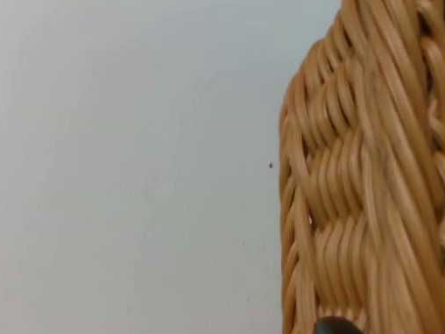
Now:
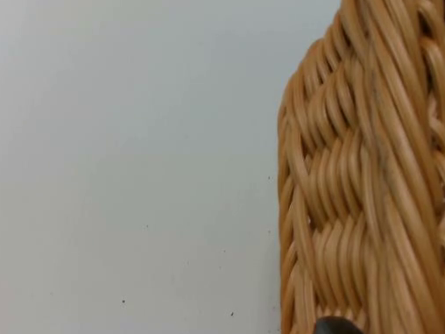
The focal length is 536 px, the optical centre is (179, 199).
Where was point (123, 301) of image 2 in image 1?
out of view
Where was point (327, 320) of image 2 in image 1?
on the gripper
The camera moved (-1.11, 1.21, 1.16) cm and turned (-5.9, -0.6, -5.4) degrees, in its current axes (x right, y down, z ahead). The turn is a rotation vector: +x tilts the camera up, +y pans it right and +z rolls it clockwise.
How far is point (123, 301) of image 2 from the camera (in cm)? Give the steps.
In image 1: out of view, so can't triangulate
Estimated depth ≈ 24.1 cm
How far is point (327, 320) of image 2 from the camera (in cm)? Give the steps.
In image 1: it moves with the camera, so can't triangulate
Estimated depth ≈ 11.3 cm
